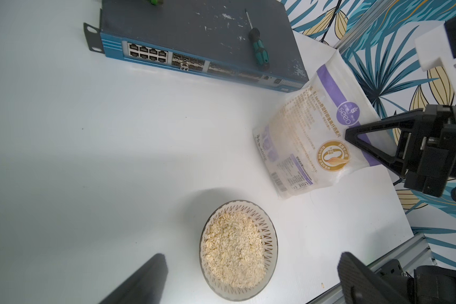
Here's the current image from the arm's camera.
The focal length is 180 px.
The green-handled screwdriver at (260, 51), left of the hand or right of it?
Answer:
Right, that's it.
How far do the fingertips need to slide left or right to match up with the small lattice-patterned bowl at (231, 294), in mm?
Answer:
About 24 millimetres left, I think.
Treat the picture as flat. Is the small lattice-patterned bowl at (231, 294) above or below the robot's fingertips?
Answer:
The small lattice-patterned bowl at (231, 294) appears below the robot's fingertips in the picture.
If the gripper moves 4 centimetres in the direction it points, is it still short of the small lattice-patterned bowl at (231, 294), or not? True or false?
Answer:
true
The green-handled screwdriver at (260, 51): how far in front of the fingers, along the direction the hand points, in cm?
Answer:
About 37.8 centimetres.
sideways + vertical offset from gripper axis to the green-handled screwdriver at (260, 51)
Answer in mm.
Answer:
Go 19 millimetres right and 107 millimetres up.
